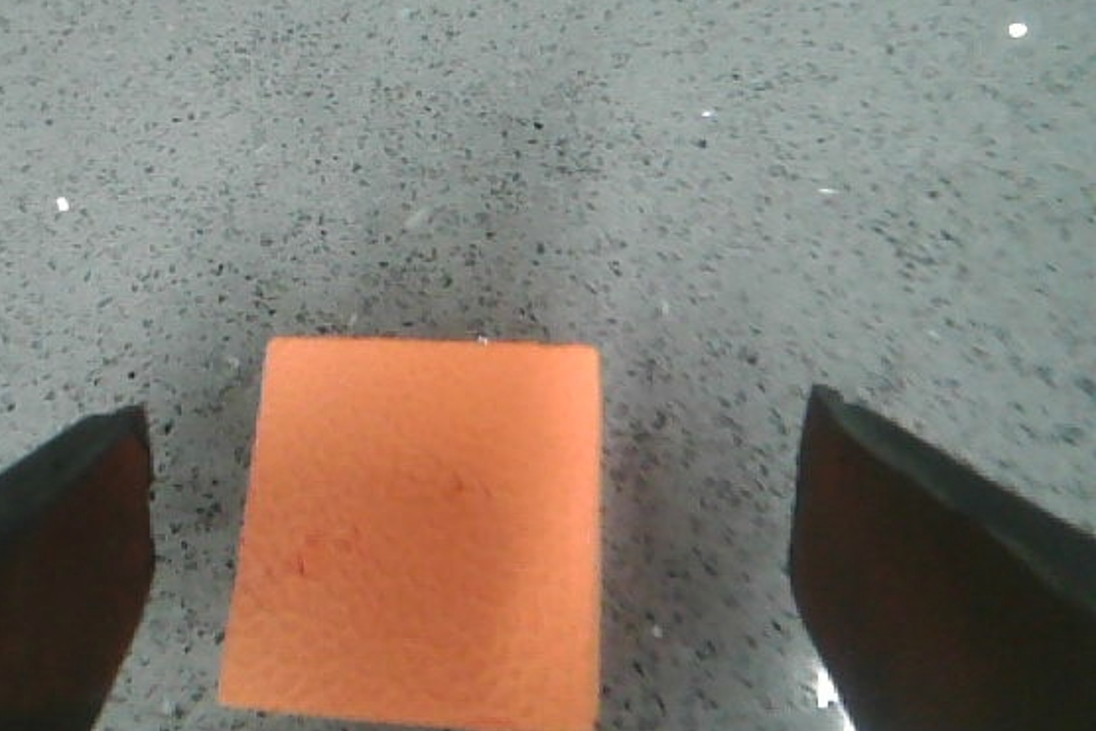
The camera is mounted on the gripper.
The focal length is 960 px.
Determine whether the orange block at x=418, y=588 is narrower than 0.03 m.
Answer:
no
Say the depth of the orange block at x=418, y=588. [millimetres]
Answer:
The orange block at x=418, y=588 sits 155 mm from the camera.
